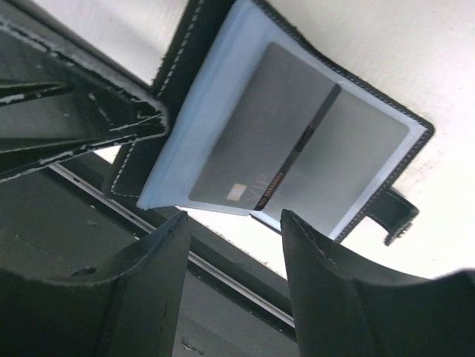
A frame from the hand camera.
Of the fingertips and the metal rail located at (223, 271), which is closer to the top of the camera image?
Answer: the fingertips
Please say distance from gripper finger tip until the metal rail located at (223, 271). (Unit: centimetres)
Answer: about 8.8 cm
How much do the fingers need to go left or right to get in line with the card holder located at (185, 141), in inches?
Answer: 0.9 in to the left
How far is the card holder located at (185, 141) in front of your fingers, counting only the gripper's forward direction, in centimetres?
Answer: about 1.1 cm
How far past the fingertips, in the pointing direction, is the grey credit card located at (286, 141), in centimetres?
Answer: about 3.9 cm
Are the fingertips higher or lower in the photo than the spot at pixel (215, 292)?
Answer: higher
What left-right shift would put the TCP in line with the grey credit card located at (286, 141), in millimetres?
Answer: 27 mm to the right
